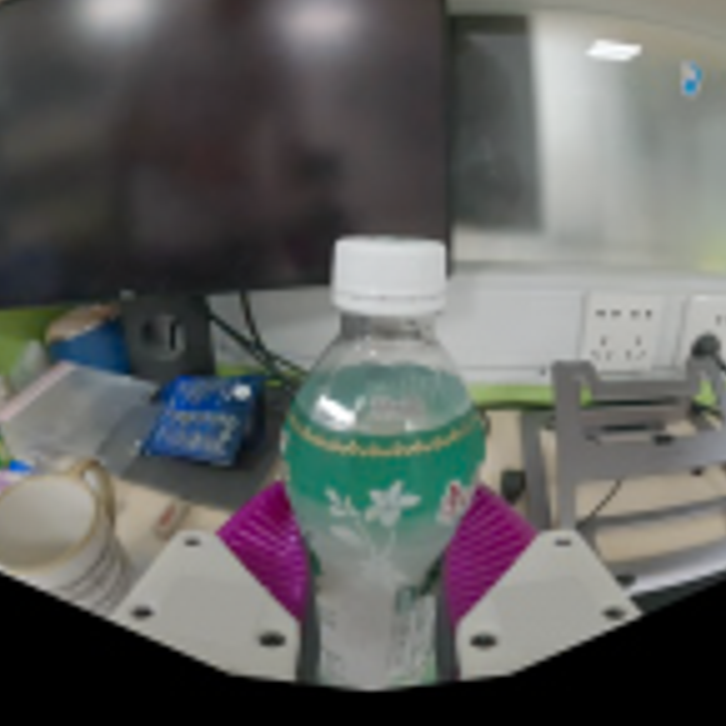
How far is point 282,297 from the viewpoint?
1.475ft

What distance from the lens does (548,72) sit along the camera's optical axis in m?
0.323

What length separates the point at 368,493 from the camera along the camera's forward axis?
0.093 metres

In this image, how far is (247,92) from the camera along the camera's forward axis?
0.915 ft

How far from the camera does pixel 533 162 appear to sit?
368 mm

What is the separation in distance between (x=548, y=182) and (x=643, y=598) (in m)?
0.372

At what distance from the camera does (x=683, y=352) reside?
1.206 ft

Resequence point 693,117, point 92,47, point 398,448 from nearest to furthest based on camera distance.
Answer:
point 398,448 < point 92,47 < point 693,117

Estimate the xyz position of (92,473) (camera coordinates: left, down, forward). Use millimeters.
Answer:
(229, 103, 314)

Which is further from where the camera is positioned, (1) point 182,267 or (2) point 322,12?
(1) point 182,267

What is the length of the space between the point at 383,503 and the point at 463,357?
0.354 m

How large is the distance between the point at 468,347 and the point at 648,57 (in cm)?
36.2

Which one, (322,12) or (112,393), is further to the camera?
(112,393)

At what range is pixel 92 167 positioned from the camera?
0.946 ft

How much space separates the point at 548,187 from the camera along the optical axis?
1.228 ft

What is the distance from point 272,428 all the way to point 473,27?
0.435 metres

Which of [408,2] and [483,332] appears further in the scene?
[483,332]

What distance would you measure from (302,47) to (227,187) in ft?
0.413

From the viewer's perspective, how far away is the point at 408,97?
29.2cm

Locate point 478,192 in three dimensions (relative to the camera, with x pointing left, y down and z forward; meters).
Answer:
(-0.113, -0.164, 0.394)

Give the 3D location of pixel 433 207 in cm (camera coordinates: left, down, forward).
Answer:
(-5.7, -12.4, 33.4)

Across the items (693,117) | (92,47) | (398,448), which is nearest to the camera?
(398,448)

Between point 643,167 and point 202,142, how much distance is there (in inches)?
16.18
